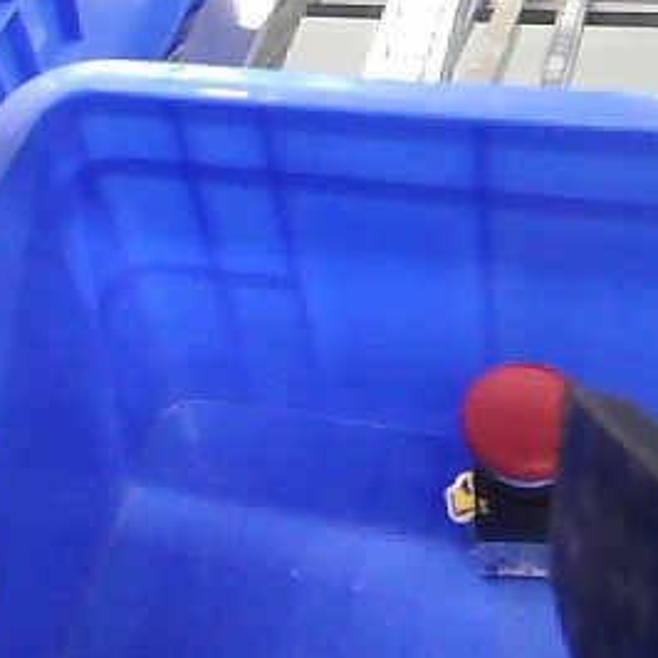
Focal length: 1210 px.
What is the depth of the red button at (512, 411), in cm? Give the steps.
Actual size: about 3.3 cm
Endpoints: (503, 477), (519, 364)
Size in the image = sqrt((519 - 503)^2 + (477 - 364)^2) = 114 px
Distance = focal length * actual size / size in the image = 1210 * 3.3 / 114 = 35.0 cm
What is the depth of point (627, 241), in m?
0.340
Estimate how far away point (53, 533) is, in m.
0.385
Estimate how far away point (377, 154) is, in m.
0.345
